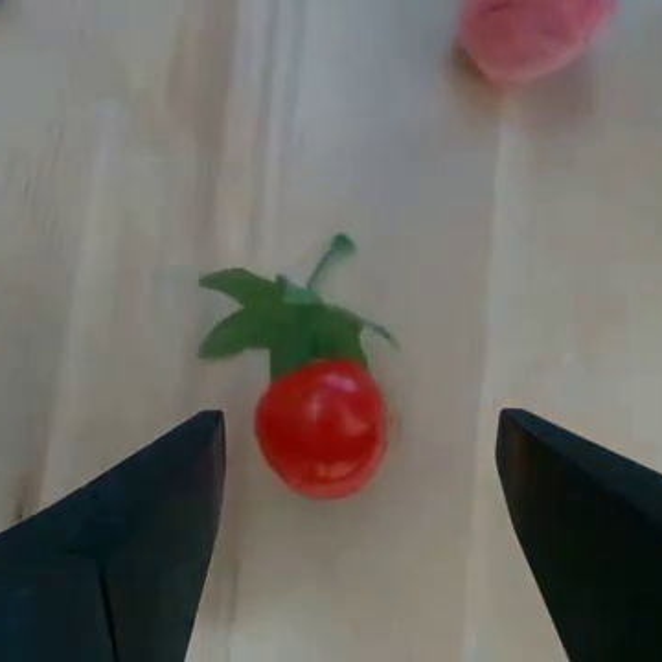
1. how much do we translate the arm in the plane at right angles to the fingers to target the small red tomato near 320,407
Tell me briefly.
8 millimetres left and 4 millimetres up.
